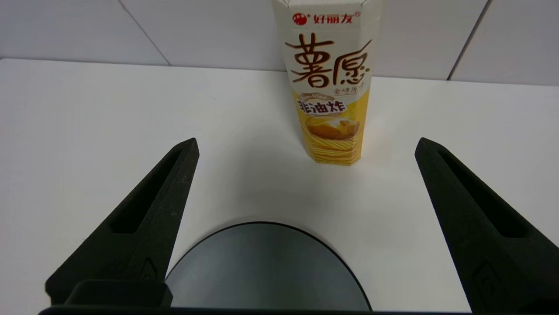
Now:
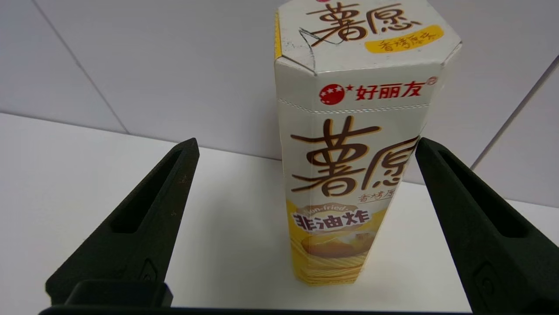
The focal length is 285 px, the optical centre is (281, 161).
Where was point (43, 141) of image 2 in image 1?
[109, 81]
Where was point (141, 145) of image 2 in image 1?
[186, 73]
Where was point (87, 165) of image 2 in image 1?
[148, 95]
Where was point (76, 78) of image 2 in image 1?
[128, 21]
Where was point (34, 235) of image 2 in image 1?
[128, 149]
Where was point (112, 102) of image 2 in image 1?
[158, 39]
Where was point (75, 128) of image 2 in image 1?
[130, 66]
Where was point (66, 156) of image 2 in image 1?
[130, 90]
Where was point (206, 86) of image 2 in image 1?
[235, 14]
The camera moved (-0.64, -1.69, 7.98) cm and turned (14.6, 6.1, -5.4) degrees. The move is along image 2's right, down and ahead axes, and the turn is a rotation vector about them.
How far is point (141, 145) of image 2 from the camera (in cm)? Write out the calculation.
Same point in image 1: (186, 73)
Lens distortion: small
Corrected for the turn = (186, 73) rotated by (-14.6, -6.1, 5.4) degrees = (162, 137)
Shift in x = 162 - 141 = 21 px
Pixels from centre = 162 - 281 = -119 px
Depth = (focal length * move right - pixels from centre * move ahead) / shift = (285 * (-0.64) - (-119) * 7.98) / 21 = (-182.4 - (-949.62)) / 21 = 767.22 / 21 = 36.5 cm
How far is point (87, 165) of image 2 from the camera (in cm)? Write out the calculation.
Same point in image 1: (148, 95)
Lens distortion: small
Corrected for the turn = (148, 95) rotated by (-14.6, -6.1, 5.4) degrees = (118, 153)
Shift in x = 118 - 87 = 31 px
Pixels from centre = 118 - 281 = -163 px
Depth = (focal length * move right - pixels from centre * move ahead) / shift = (285 * (-0.64) - (-163) * 7.98) / 31 = (-182.4 - (-1300.74)) / 31 = 1118.34 / 31 = 36.1 cm
